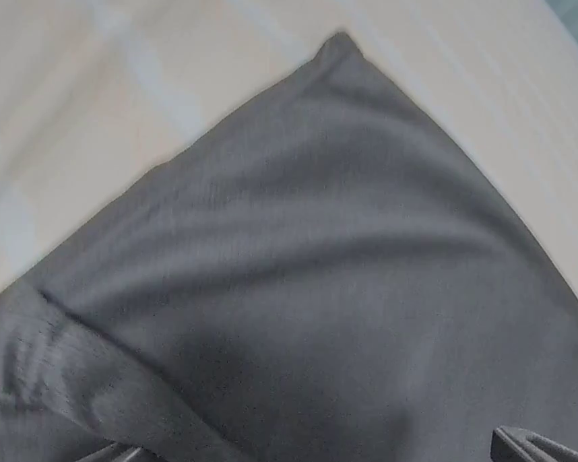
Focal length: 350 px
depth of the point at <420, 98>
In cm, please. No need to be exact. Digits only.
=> 21
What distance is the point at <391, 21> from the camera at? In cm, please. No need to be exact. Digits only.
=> 24
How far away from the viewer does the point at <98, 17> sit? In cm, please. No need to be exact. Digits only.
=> 14
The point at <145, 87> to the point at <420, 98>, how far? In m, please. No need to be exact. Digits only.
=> 0.17
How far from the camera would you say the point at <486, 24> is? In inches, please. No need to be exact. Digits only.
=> 13
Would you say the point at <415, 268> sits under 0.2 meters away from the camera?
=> yes
